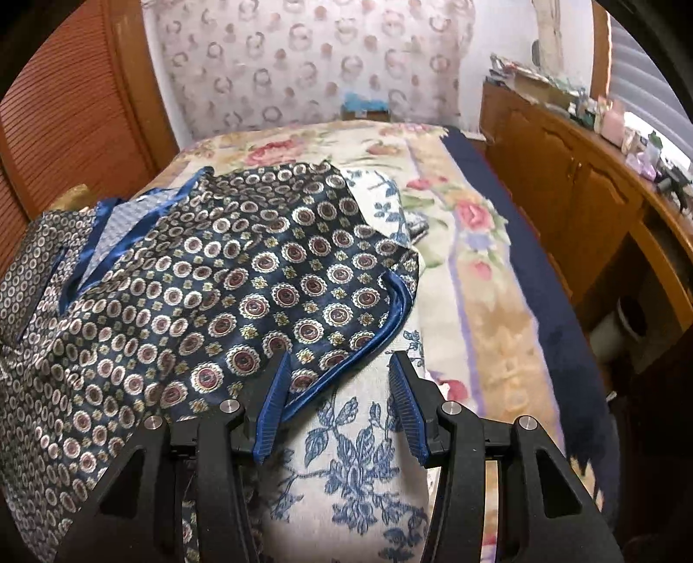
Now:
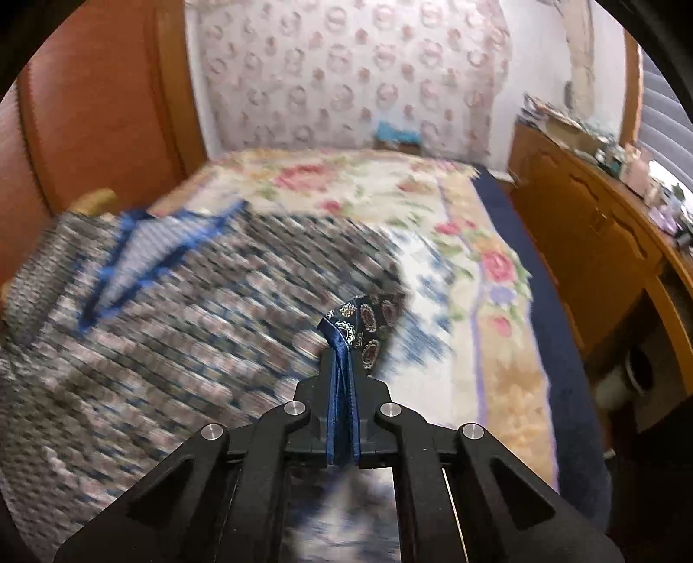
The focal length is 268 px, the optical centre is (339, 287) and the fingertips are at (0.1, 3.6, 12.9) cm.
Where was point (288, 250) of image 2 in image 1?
[246, 197]
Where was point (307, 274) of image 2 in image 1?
[262, 211]
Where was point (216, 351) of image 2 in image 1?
[181, 290]
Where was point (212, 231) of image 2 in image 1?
[178, 196]
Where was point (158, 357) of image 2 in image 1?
[131, 309]
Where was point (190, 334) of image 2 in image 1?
[158, 280]
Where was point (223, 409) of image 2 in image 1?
[192, 339]
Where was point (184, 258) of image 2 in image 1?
[155, 225]
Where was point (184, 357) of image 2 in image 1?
[153, 303]
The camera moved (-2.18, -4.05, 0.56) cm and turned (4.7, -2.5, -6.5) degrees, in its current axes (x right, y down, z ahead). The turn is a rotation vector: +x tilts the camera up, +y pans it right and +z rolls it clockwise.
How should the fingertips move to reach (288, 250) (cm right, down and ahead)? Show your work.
Same point in image 1: (246, 197)
Lens distortion: too large to triangulate
Depth by eye ≈ 23.2 cm
Right of the camera = (x - centre x) × depth / focal length = (288 - 339) × 23.2 / 268 = -4.4 cm
Down from the camera = (y - centre y) × depth / focal length = (250 - 287) × 23.2 / 268 = -3.2 cm
Offset = (right, down, depth) - fingertips = (-4.4, -3.2, 23.2) - (0.1, 3.6, 12.9) = (-4.5, -6.8, 10.3) cm
Between the fingers? no
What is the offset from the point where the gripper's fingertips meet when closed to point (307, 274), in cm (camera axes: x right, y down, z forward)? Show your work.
Same point in image 1: (262, 211)
Lens distortion: too large to triangulate
Depth by eye ≈ 21.1 cm
Right of the camera = (x - centre x) × depth / focal length = (307 - 339) × 21.1 / 268 = -2.5 cm
Down from the camera = (y - centre y) × depth / focal length = (274 - 287) × 21.1 / 268 = -1.0 cm
Offset = (right, down, depth) - fingertips = (-2.5, -1.0, 21.1) - (0.1, 3.6, 12.9) = (-2.6, -4.6, 8.2) cm
Between the fingers? no
